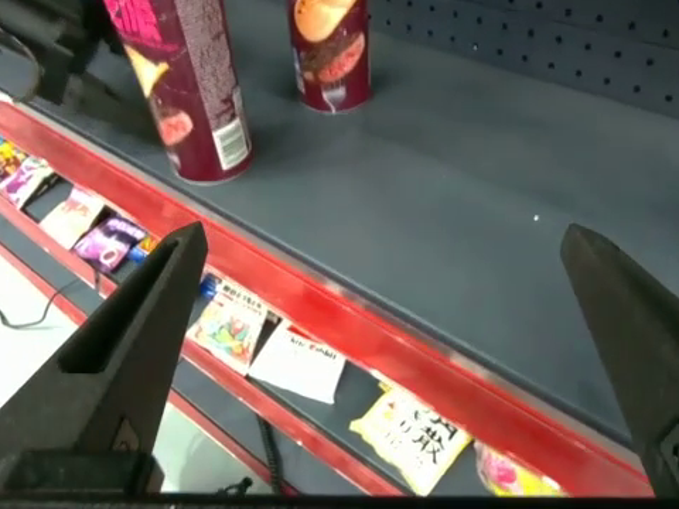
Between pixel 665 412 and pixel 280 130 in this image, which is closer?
pixel 665 412

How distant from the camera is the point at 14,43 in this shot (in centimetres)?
33.6

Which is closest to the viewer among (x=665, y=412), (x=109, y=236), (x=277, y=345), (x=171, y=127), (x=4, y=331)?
(x=665, y=412)

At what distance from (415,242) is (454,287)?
42 mm

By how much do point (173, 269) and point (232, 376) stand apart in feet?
2.121

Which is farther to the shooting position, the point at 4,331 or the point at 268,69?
the point at 4,331

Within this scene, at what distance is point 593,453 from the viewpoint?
0.224 meters

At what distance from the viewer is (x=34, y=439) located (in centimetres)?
6.8

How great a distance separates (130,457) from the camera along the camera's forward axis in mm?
67

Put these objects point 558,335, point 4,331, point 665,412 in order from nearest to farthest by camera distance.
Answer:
point 665,412
point 558,335
point 4,331

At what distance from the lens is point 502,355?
0.250 m

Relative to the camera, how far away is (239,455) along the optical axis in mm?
1039

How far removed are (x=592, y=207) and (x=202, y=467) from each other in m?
1.059

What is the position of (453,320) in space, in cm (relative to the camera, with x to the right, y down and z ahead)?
(6.5, 3.8, 26.6)

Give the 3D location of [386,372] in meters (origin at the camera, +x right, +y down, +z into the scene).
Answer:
(0.028, 0.071, 0.277)

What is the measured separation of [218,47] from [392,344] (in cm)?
20.2

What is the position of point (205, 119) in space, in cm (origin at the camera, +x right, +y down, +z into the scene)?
(-8.5, -8.7, 30.0)

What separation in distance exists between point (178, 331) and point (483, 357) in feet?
0.610

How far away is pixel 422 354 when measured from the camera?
26.0 centimetres

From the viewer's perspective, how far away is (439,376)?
10.13 inches

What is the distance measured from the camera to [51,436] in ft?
0.224

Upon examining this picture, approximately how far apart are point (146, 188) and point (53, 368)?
0.302 meters
